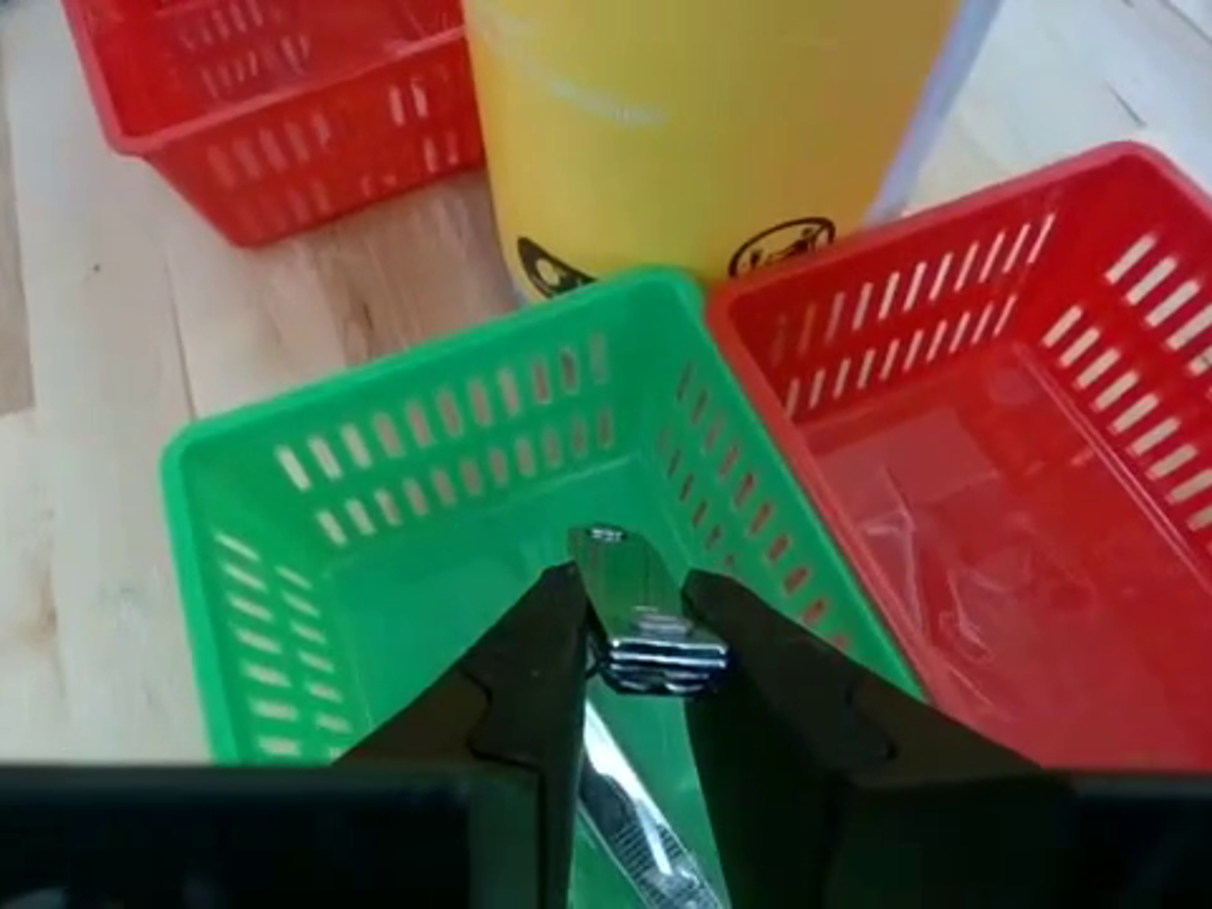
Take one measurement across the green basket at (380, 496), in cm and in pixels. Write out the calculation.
True span ≈ 11.5 cm
Opposite edges: (175, 555), (792, 479)
Apparent span = √((792 - 175)² + (555 - 479)²) = 622 px
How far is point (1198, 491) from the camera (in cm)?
19.2
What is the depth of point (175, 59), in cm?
29.0
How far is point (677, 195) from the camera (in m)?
0.157
